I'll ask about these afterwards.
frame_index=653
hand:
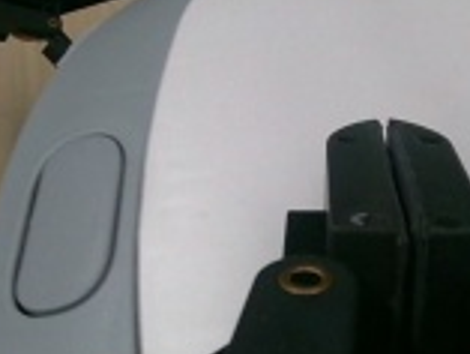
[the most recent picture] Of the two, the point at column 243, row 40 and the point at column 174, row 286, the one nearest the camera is the point at column 174, row 286.
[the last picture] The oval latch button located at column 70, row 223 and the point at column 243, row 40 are six centimetres apart.
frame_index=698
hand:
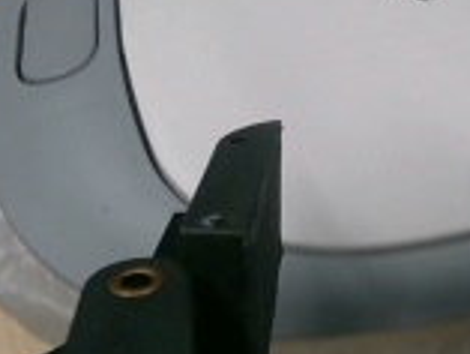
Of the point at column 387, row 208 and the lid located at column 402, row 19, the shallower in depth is the point at column 387, row 208.
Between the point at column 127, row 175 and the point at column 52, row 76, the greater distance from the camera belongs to the point at column 52, row 76.
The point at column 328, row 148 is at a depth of fourteen centimetres.
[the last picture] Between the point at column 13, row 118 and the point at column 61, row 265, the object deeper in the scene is the point at column 13, row 118.
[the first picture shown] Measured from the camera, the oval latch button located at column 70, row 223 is fourteen centimetres away.
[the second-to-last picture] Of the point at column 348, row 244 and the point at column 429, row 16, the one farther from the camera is the point at column 429, row 16.
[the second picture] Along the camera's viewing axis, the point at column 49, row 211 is fourteen centimetres out.
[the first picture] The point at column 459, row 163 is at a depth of nine centimetres.
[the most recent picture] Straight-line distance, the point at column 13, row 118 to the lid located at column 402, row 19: ten centimetres.
